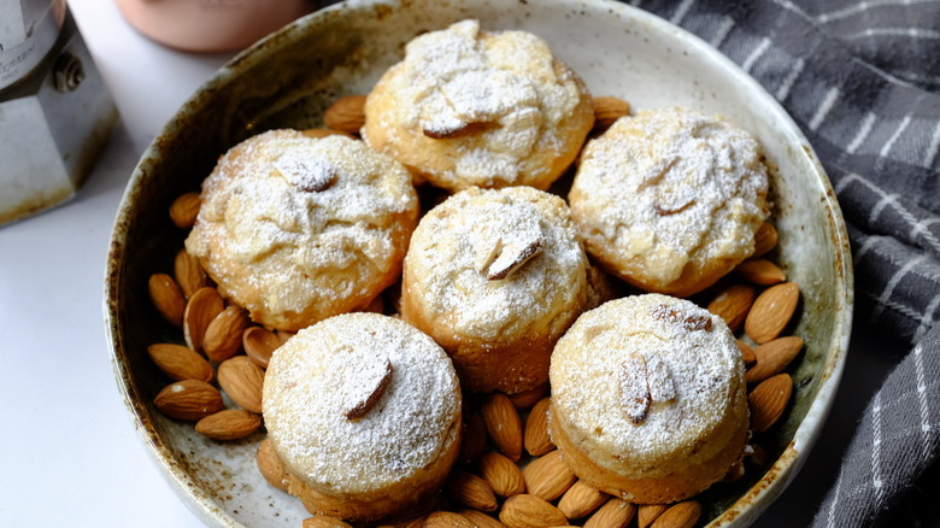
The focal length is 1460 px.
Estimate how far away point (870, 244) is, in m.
0.52
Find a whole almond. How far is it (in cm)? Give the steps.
Pixel: (188, 400)
Edges: (153, 402), (221, 399)
Size in pixels = sqrt((221 - 153)**2 + (402 - 399)**2) = 68 px
Real size ~ 2.2 cm
Depth = focal length * real size / size in pixels = 1460 * 2.2 / 68 = 47.2 cm
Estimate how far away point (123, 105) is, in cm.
59.2
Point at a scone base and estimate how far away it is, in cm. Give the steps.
Pixel: (650, 486)
Edges: (568, 464), (724, 474)
Size in pixels = sqrt((724 - 568)**2 + (474 - 464)**2) = 156 px
Real size ~ 4.9 cm
Depth = focal length * real size / size in pixels = 1460 * 4.9 / 156 = 45.9 cm
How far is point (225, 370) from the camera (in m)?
0.48
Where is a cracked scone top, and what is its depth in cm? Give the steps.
Pixel: (304, 227)
Edges: (186, 244), (417, 210)
Size in pixels = sqrt((417 - 186)**2 + (244 - 210)**2) = 233 px
Real size ~ 7.7 cm
Depth = focal length * real size / size in pixels = 1460 * 7.7 / 233 = 48.2 cm
